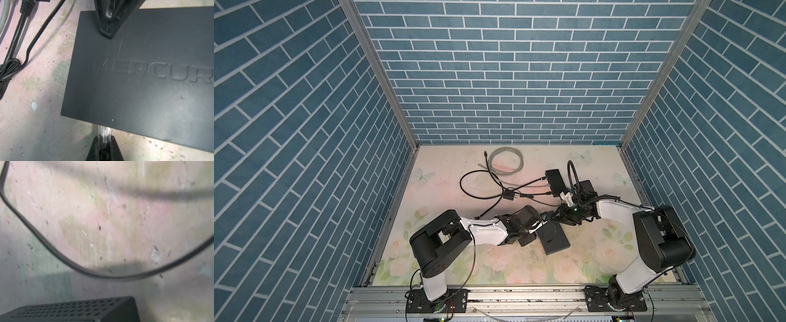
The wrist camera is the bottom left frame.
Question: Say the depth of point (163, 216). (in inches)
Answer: 3 in

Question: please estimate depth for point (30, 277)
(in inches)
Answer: 6 in

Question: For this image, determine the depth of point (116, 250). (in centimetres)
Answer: 9 cm

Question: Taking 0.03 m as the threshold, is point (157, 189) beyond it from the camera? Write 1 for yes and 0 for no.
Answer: 1

